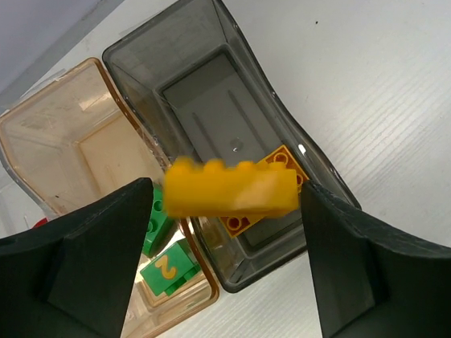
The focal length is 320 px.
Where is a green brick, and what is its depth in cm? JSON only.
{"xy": [173, 267], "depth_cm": 19.3}
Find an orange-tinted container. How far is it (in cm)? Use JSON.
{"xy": [70, 143], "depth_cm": 24.1}
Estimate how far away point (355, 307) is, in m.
0.080
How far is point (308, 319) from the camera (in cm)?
20.5
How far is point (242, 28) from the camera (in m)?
0.245
